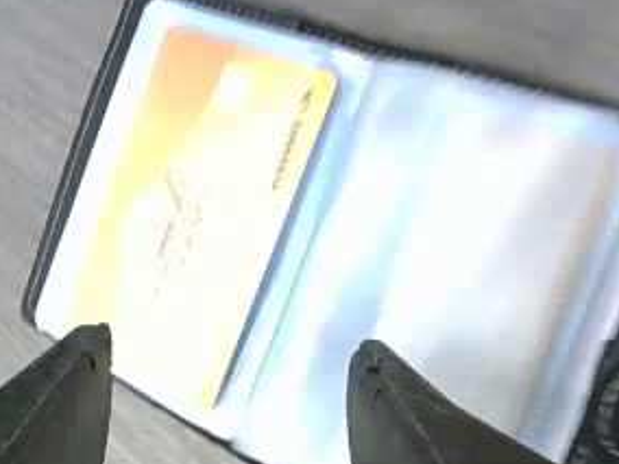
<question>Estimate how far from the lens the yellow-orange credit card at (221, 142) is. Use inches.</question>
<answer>~8.3 in</answer>
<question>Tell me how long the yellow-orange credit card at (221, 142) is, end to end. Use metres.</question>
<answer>~0.087 m</answer>
